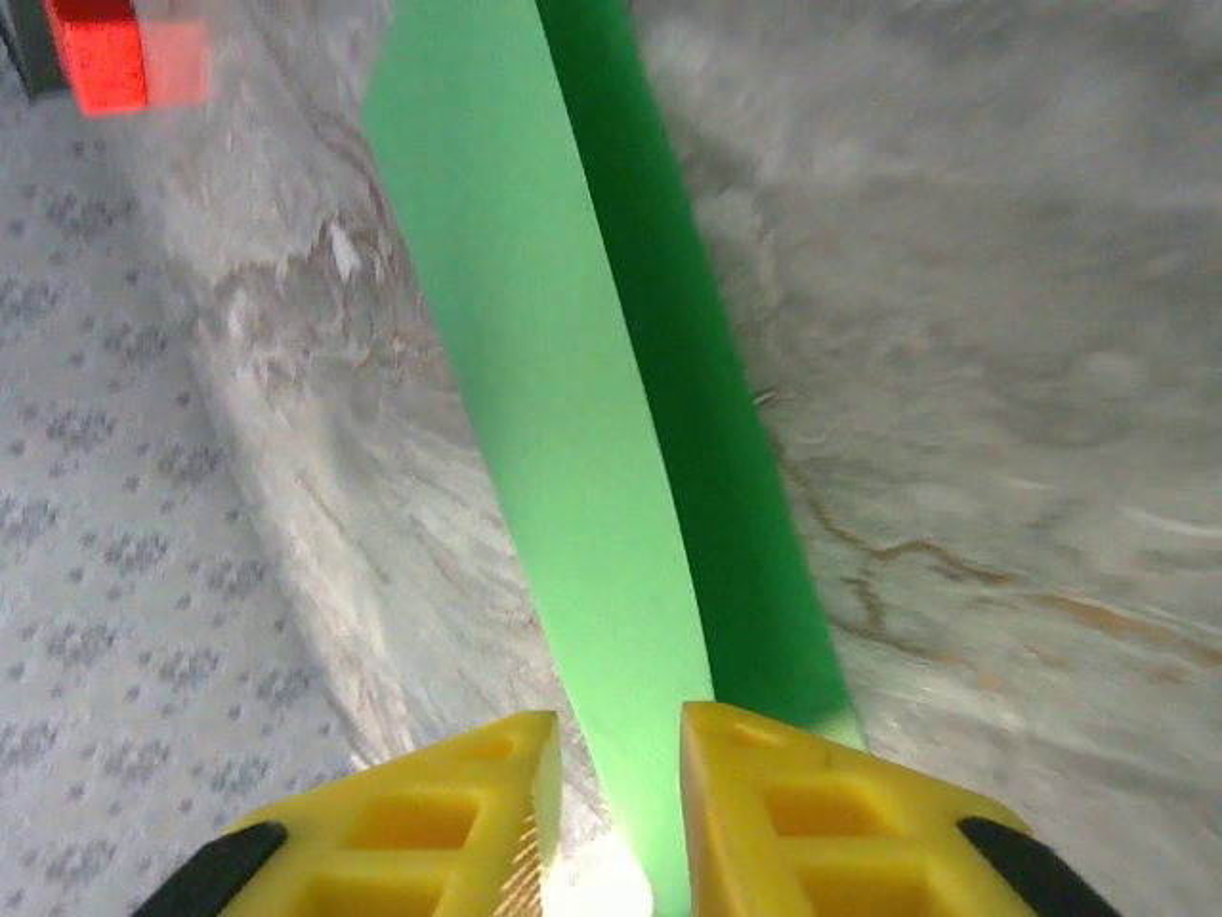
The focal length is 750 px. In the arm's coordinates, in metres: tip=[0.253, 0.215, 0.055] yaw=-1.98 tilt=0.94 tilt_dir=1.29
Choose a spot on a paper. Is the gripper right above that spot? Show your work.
Paper: pixel (554, 383)
Where the gripper would land: (834, 605)
Gap right in the picture ≈ -0.066 m
Gap up in the picture ≈ 0.015 m
Picture right, in the arm's axes = (cos(yaw), sin(yaw)) = (cos(-1.98), sin(-1.98)) = (-0.398, -0.917)
Picture up, in the arm's axes = (-sin(yaw), cos(yaw)) = (0.917, -0.398)
Move = gap right * picture right + gap up * picture up = -0.066 * (-0.398, -0.917) + 0.015 * (0.917, -0.398) = (0.040, 0.055) m
New position = tip + move = (0.253, 0.215) + (0.040, 0.055) = (0.293, 0.270) m
Length of the move = sqrt(0.040^2 + 0.055^2) = 0.068 m
Lined up (within 0.02 m)? 0.068 >= 0.02, so no
